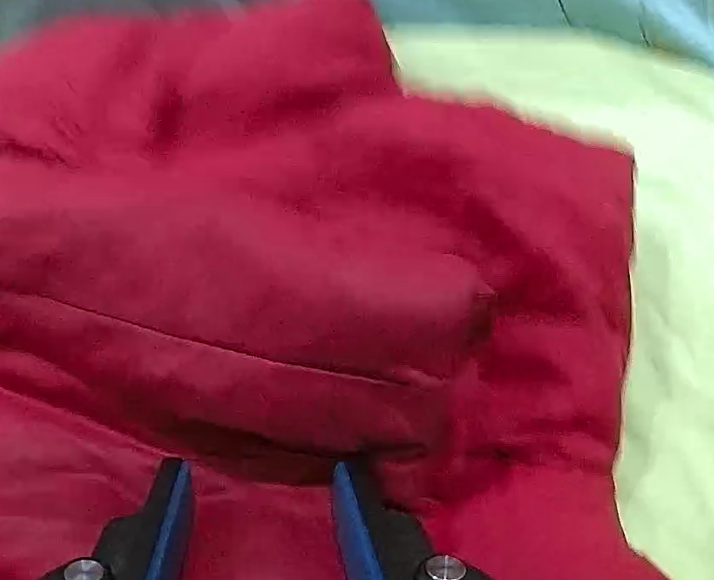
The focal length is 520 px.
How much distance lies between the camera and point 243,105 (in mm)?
236

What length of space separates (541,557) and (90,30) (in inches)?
13.63

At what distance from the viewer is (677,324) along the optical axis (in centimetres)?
18.9

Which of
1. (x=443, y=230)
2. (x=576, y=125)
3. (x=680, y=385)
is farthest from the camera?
(x=576, y=125)

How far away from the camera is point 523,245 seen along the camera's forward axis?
0.133m

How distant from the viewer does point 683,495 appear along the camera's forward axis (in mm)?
145

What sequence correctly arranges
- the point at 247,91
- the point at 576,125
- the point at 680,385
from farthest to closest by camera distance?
the point at 576,125, the point at 247,91, the point at 680,385

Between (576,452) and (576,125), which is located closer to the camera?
(576,452)

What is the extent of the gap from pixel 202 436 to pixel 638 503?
14.0cm

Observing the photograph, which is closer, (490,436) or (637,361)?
(490,436)

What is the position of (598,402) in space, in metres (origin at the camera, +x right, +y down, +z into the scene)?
(0.066, 0.028, 0.128)

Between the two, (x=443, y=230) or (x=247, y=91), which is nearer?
(x=443, y=230)

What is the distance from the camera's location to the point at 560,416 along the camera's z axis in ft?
0.413

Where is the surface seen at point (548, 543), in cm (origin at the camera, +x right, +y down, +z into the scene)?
(4.7, 5.6, 10.5)

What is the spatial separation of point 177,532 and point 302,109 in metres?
0.206

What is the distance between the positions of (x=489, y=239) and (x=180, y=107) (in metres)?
0.177

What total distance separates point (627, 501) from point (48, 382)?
0.596 ft

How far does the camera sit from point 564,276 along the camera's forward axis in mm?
133

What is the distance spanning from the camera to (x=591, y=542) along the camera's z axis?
106 mm

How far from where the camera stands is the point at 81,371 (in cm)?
12.0

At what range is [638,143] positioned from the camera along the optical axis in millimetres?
262

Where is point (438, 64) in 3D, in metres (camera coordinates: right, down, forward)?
(0.056, -0.141, 0.307)

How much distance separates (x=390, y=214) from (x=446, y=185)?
0.057 ft
